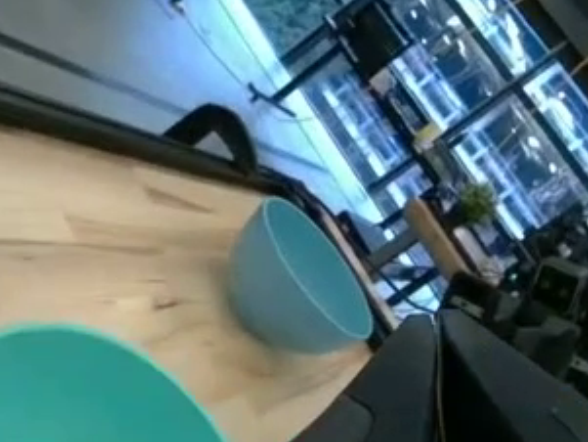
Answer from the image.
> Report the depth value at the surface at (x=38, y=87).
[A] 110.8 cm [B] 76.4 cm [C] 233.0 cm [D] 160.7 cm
C
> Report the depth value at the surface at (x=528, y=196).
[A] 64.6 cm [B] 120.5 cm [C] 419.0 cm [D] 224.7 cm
C
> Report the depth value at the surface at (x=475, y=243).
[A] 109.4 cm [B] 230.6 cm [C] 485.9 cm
B
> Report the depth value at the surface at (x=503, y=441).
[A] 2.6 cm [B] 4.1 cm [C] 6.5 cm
C
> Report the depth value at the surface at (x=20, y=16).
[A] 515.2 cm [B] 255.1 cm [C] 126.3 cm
B
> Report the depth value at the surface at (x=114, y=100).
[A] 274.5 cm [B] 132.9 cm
A
